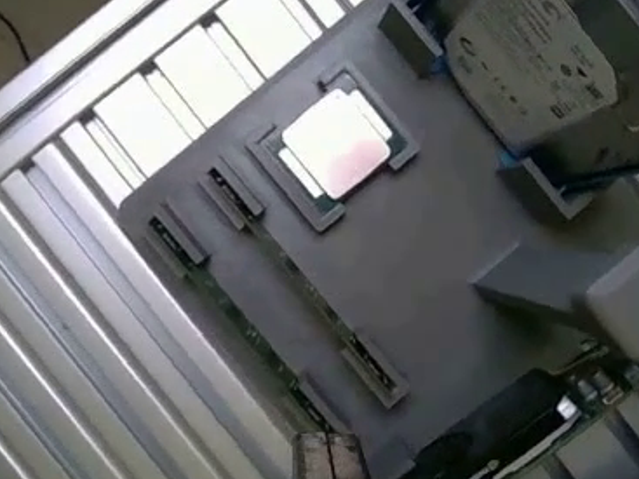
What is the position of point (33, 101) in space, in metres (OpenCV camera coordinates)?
(-0.148, -0.072, 0.347)

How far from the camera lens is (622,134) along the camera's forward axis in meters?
0.253

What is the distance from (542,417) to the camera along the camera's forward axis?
0.276m

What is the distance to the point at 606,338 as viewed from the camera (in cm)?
22.1

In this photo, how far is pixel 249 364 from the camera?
349 millimetres

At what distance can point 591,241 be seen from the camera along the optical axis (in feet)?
1.158

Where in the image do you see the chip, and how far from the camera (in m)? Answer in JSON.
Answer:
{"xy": [336, 148], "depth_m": 0.330}

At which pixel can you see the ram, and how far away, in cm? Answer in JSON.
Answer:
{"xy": [244, 321], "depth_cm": 33.7}

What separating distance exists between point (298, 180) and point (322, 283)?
5.3 cm

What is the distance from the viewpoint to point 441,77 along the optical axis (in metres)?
0.347

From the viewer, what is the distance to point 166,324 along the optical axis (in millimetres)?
349

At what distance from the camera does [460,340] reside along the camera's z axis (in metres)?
0.347

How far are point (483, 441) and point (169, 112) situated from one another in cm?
21.7

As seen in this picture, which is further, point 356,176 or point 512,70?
point 356,176

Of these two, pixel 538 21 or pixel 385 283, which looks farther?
pixel 385 283

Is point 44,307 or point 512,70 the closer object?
point 512,70

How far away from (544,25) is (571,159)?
7.3 cm

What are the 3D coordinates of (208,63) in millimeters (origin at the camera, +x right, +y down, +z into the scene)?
(-57, -90, 348)

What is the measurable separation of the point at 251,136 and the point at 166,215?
0.183 feet
